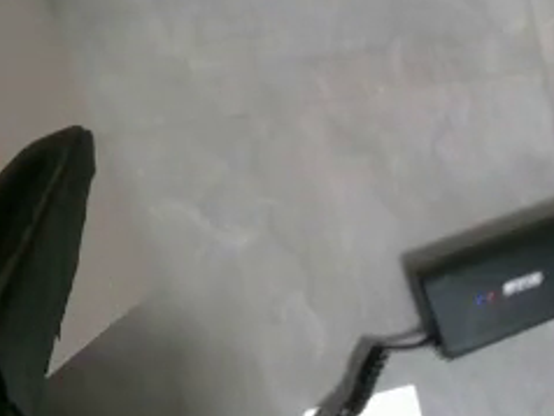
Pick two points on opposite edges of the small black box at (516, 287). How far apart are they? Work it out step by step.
Actual span ~ 9.7 cm
Endpoints: (496, 235), (532, 326)
Apparent span = sqrt((532 - 496)**2 + (326 - 235)**2) = 98 px
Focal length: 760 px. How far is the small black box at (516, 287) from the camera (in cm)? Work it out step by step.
Depth = focal length * actual span / apparent span = 760 * 9.7 / 98 = 75.2 cm
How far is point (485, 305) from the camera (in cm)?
75.8
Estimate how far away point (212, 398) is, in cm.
76.8
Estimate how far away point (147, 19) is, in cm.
78.7
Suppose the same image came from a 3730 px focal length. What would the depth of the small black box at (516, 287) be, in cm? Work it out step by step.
Depth = focal length * actual span / apparent span = 3730 * 9.7 / 98 = 369.2 cm
